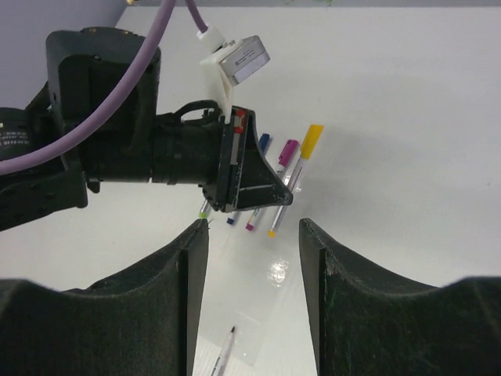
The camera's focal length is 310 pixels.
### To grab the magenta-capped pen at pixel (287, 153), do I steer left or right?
right

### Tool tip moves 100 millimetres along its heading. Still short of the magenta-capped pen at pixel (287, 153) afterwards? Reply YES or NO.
YES

